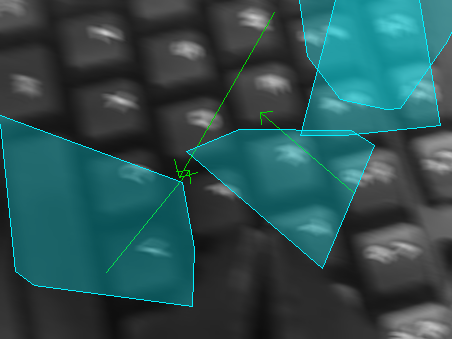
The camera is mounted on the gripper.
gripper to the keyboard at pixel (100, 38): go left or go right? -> left
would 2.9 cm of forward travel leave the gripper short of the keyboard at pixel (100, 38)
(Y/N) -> Y
